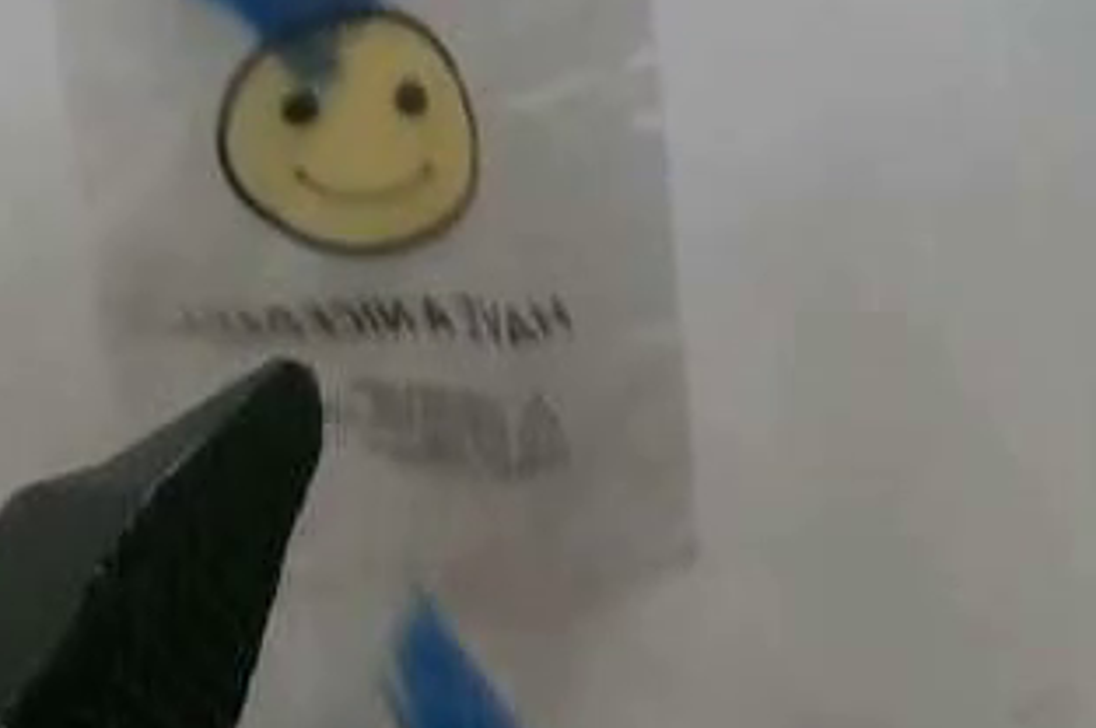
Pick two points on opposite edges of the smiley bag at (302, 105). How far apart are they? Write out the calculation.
Physical span ~ 28.2 cm
Opposite edges: (73, 124), (656, 76)
Span in pixels = sqrt((656 - 73)**2 + (124 - 76)**2) = 585 px
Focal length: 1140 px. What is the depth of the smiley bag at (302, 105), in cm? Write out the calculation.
Depth = focal length * physical span / span in pixels = 1140 * 28.2 / 585 = 55.0 cm
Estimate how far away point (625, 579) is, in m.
0.600
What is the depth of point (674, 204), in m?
0.542
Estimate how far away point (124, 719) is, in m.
0.085
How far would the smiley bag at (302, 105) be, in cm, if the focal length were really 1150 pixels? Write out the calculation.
Depth = focal length * physical span / span in pixels = 1150 * 28.2 / 585 = 55.4 cm
